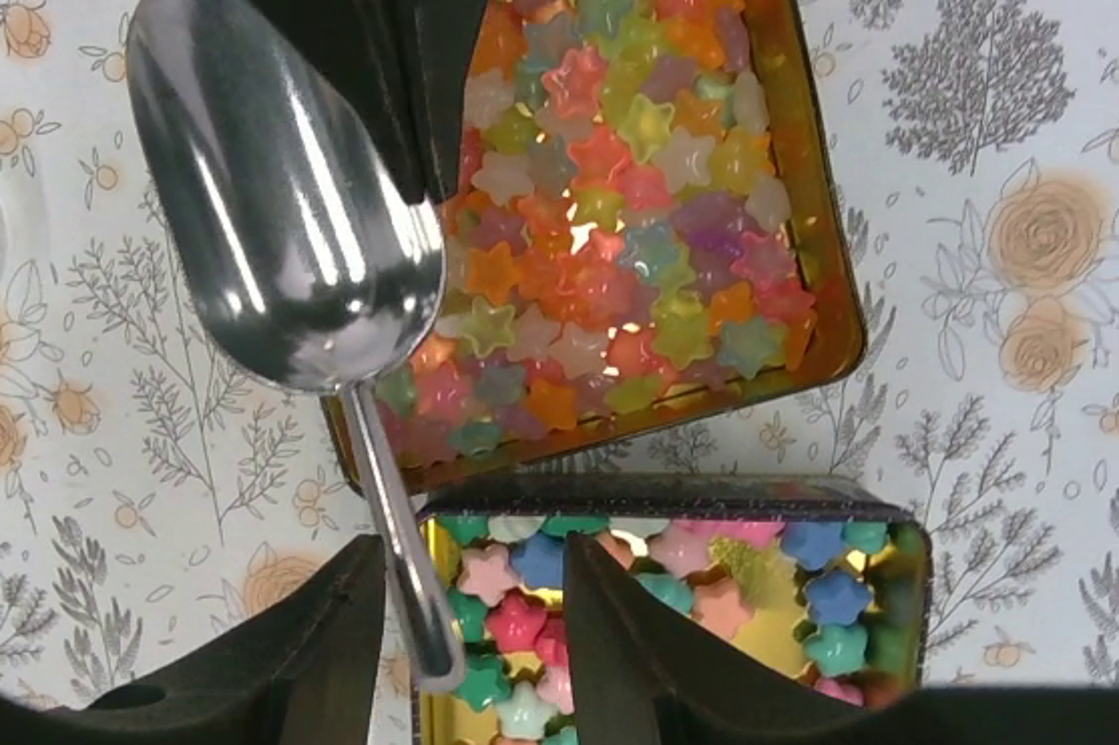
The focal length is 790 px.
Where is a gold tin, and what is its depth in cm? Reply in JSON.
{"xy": [782, 61], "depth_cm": 24.3}
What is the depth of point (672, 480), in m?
0.288
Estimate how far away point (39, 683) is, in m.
0.337
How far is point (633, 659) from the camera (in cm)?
8.6
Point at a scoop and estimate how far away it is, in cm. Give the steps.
Position in the image: (312, 266)
Edge pixels: (247, 368), (443, 250)
Span in the image = sqrt((443 - 247)^2 + (368 - 250)^2) = 229 px
Physical span ≈ 5.0 cm
Distance from the camera = focal length * physical span / span in the image = 790 * 5.0 / 229 = 17.2 cm
